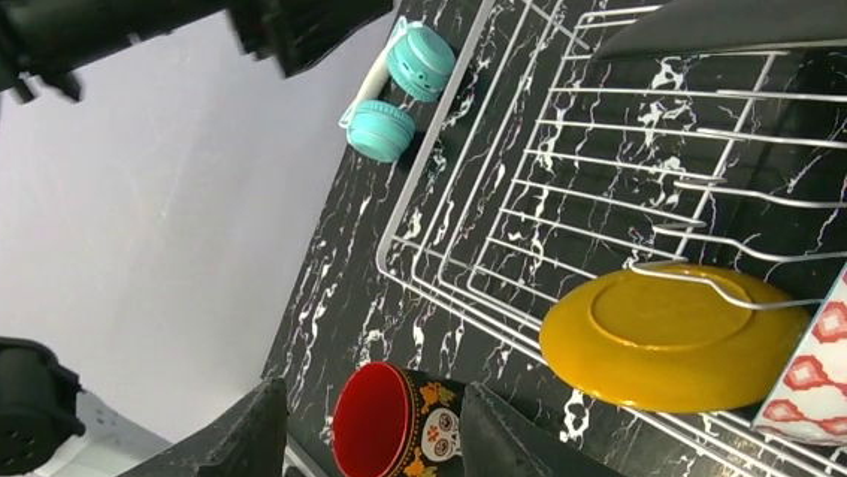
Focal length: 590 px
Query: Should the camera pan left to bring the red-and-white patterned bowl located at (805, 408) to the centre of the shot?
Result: no
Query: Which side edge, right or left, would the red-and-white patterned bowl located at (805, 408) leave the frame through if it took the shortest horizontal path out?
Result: right
